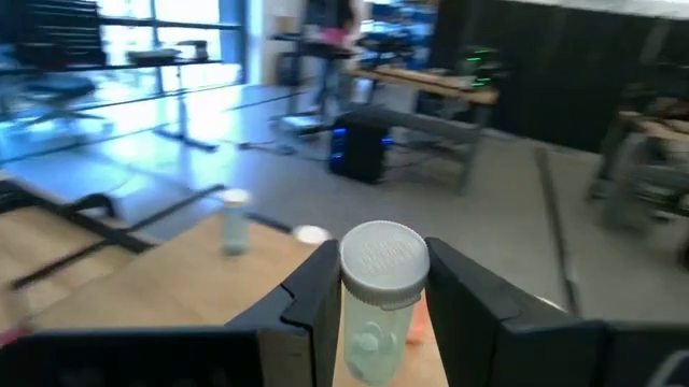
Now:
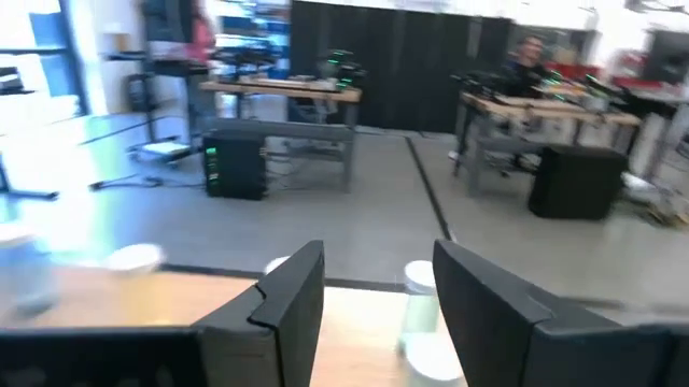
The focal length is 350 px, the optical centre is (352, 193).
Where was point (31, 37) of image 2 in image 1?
[217, 14]
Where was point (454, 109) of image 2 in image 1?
[605, 126]
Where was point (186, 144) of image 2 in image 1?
[319, 121]
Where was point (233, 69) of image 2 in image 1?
[373, 56]
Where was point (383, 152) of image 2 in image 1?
[508, 159]
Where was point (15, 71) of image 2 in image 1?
[205, 44]
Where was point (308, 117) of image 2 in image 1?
[436, 112]
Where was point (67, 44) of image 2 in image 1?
[241, 22]
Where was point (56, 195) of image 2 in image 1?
[215, 148]
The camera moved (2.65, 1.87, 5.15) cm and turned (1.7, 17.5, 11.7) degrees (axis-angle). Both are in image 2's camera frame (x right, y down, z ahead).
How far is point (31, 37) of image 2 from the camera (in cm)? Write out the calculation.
Match in image 1: (217, 14)
Lens distortion: small
With the camera's turn undone = (217, 14) rotated by (-1.7, -17.5, -11.7) degrees = (34, 40)
Disparity in x = 34 − 31 = 3 px, too small to triangulate
Depth by eye ≈ 360.6 cm
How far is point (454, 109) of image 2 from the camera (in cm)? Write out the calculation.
Match in image 1: (605, 126)
Lens distortion: small
With the camera's turn undone = (605, 126) rotated by (-1.7, -17.5, -11.7) degrees = (454, 113)
Disparity in y = 113 − 109 = 4 px, too small to triangulate
Depth by eye ≈ 467.4 cm
